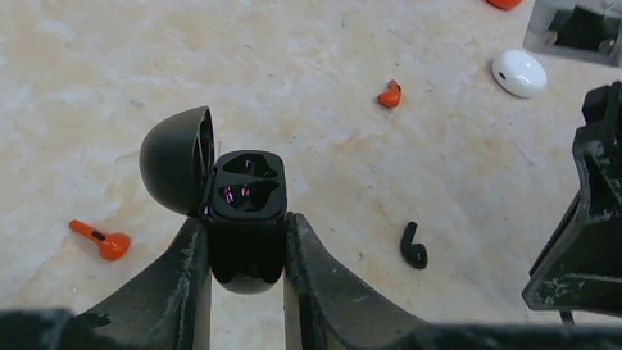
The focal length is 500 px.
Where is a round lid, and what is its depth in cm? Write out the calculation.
Position in the image: (175, 162)
Endpoints: (176, 114), (176, 212)
Span in the image = 212 - 114 = 98 px
True span ≈ 2.6 cm
Distance = focal length × true span / span in the image = 500 × 2.6 / 98 = 13.3 cm
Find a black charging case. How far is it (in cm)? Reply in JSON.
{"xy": [248, 196], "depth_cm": 12.9}
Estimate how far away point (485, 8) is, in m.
0.52
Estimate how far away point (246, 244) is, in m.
0.12
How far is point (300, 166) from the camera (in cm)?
32.8
